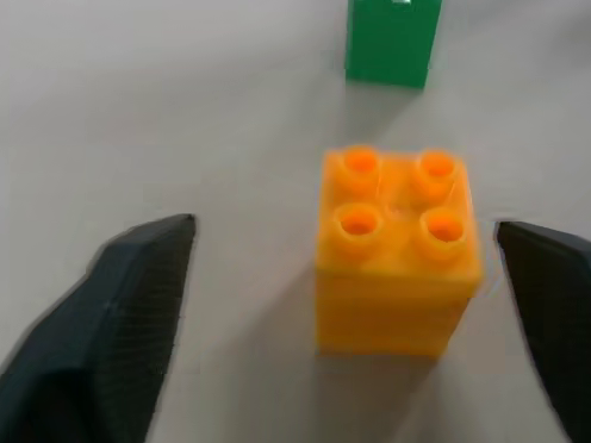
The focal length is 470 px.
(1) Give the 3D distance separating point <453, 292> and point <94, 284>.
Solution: 61 mm
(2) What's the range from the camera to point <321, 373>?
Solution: 111 mm
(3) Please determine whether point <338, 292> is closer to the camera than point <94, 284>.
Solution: no
